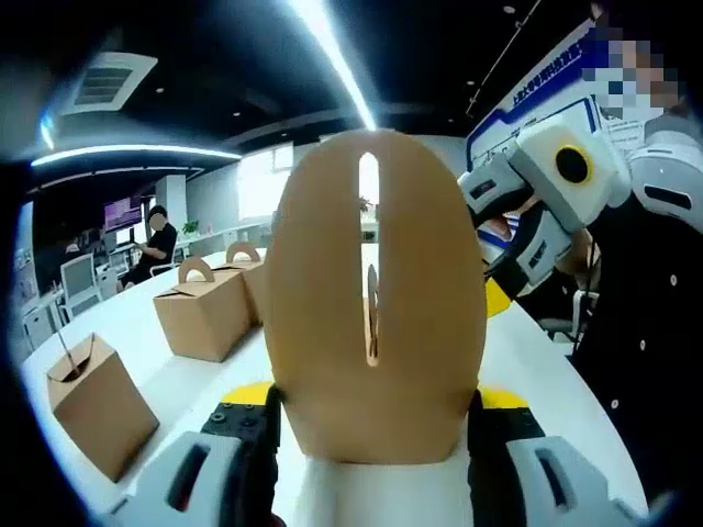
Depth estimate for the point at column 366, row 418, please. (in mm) ~97 millimeters
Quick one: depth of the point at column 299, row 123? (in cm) ~331.5 centimeters
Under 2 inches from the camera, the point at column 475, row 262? no
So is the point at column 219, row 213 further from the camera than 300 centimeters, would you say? yes
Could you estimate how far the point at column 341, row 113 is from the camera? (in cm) ~319.5 centimeters
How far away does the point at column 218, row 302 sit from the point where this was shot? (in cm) ~23.4 centimeters
